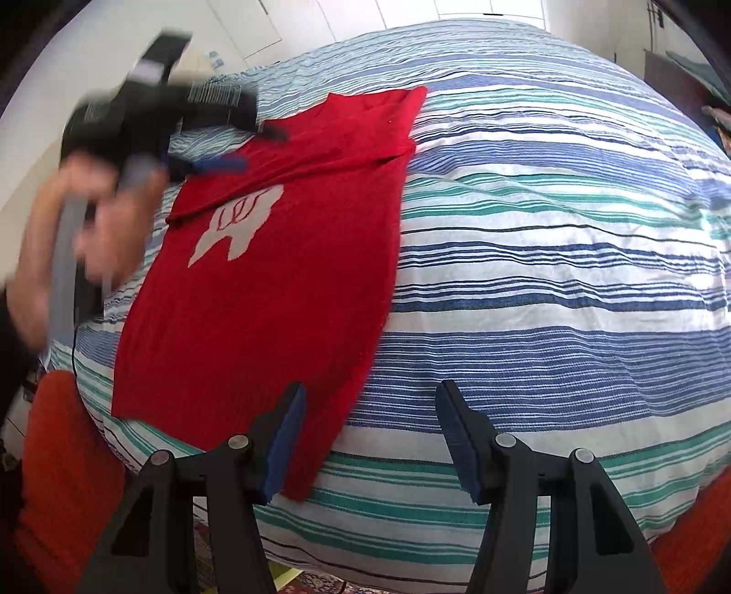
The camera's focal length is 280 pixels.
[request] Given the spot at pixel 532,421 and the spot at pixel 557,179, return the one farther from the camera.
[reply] the spot at pixel 557,179
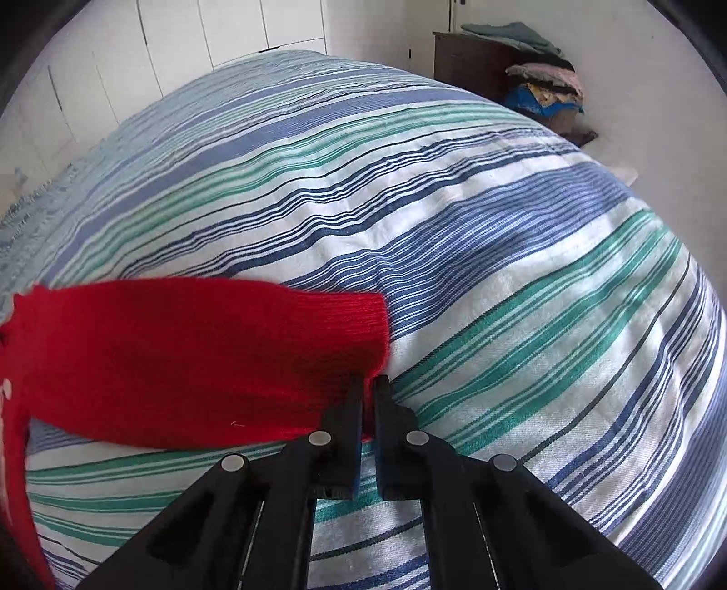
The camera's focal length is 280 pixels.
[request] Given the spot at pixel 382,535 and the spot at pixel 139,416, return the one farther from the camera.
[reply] the spot at pixel 139,416
